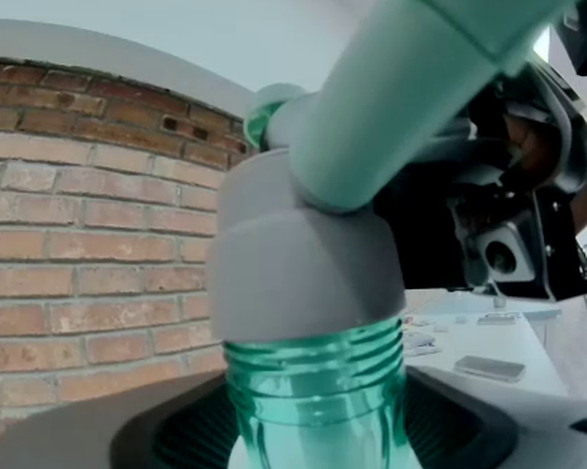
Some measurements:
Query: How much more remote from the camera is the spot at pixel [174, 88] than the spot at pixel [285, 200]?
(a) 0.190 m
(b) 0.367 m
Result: b
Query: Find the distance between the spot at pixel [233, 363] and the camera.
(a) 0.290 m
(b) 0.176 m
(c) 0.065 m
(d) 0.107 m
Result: c
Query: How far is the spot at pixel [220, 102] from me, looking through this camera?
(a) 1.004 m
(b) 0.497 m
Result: b
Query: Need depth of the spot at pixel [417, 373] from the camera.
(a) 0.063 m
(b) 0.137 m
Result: a
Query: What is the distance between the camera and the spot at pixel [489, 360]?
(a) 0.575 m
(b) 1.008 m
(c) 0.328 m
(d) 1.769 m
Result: c
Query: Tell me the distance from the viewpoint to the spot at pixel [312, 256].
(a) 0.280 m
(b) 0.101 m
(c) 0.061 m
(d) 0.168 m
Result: c
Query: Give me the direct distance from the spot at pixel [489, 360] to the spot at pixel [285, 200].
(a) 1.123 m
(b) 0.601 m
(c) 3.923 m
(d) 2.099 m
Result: b
